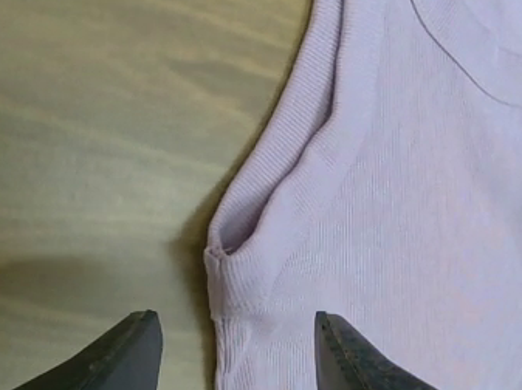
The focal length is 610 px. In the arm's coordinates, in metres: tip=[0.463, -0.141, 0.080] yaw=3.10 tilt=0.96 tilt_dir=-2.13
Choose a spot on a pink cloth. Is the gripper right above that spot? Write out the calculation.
Pink cloth: at (453, 186)
Spot straight below the gripper: (134, 292)
Offset right in the picture ≈ 0.160 m
Offset up in the picture ≈ 0.035 m
Picture right, in the arm's axes = (cos(yaw), sin(yaw)) = (cos(3.10), sin(3.10)) = (-0.999, 0.042)
Picture up, in the arm's axes = (-sin(yaw), cos(yaw)) = (-0.042, -0.999)
Move = offset right * picture right + offset up * picture up = 0.160 * (-0.999, 0.042) + 0.035 * (-0.042, -0.999) = (-0.161, -0.028) m
Target = tip + move = (0.463, -0.141) + (-0.161, -0.028) = (0.302, -0.169) m
Distance to move = sqrt((-0.161)^2 + (-0.028)^2) = 0.163 m
Lined up (within 0.02 m)? 0.163 >= 0.02, so no
